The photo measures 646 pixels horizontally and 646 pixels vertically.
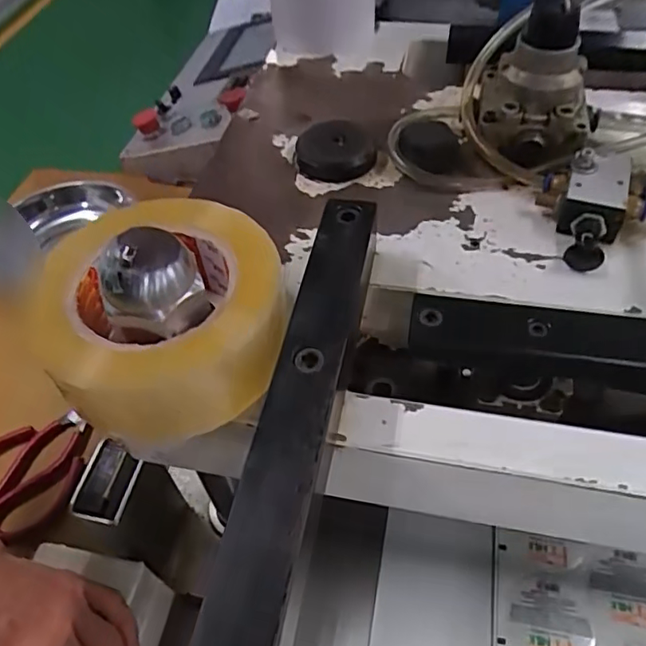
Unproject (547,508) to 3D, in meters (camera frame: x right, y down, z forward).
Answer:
(0.111, 0.092, 0.278)

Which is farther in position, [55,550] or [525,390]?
[55,550]

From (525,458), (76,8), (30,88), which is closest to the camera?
(525,458)

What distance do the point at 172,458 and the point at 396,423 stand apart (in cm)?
13.8

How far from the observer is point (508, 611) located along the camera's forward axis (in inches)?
14.35

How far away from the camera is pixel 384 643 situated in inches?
14.10

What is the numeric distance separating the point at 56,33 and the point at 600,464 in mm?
1077

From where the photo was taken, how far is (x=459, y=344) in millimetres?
284

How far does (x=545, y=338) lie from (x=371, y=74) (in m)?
0.340

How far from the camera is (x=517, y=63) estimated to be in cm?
38.0

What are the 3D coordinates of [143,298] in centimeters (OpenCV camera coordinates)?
(-8.0, -1.1, 25.0)

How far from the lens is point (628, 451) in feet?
0.864

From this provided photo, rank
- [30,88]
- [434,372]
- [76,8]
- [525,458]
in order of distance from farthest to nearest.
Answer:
[30,88] → [76,8] → [434,372] → [525,458]

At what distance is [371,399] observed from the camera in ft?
0.944

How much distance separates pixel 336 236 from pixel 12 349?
422mm

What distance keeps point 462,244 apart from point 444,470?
15.2cm

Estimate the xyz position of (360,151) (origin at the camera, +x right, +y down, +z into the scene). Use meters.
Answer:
(0.026, -0.120, 0.393)

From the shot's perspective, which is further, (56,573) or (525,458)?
(56,573)

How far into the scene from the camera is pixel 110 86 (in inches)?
36.05

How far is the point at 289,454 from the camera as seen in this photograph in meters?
0.228

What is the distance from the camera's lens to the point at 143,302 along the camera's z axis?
9.80 inches

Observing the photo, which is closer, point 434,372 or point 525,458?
point 525,458

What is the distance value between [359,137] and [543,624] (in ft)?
1.121
